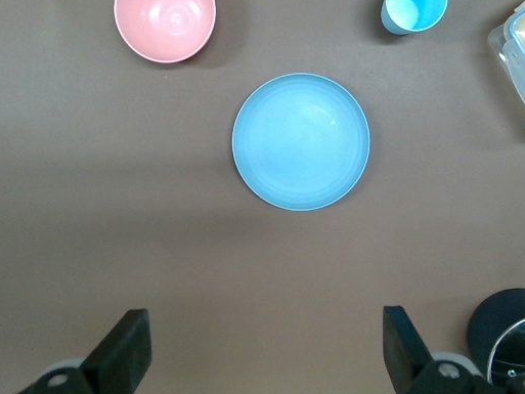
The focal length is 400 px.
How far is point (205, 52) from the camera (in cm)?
58.3
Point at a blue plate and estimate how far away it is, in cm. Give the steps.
Location: (302, 142)
Opposite edges: (231, 142), (369, 142)
Size in pixels = 369 − 231 = 138 px
Real size ≈ 20.4 cm
Distance = focal length × real size / size in pixels = 400 × 20.4 / 138 = 59.1 cm
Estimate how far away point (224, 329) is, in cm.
64.2
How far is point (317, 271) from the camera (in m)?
0.627
